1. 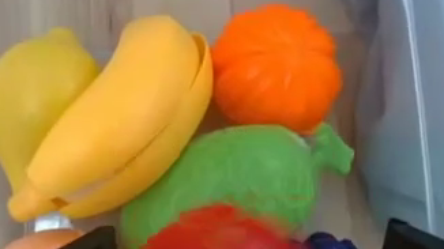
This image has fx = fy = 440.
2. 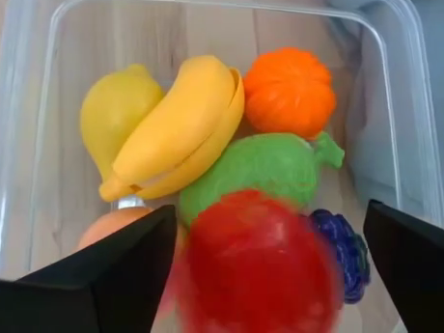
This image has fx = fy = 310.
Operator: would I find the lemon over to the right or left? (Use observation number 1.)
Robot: left
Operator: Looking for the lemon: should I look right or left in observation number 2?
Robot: left
